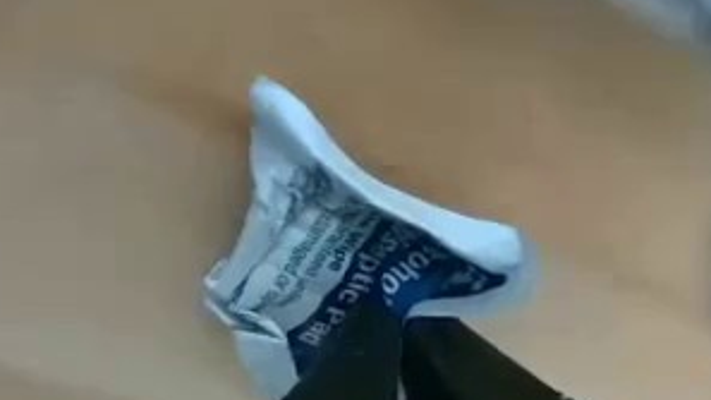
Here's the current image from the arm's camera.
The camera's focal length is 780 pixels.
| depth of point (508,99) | 0.100 m. |
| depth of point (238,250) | 0.105 m. |
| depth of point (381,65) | 0.097 m. |
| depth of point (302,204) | 0.103 m. |
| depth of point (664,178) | 0.107 m. |
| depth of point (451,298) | 0.109 m. |
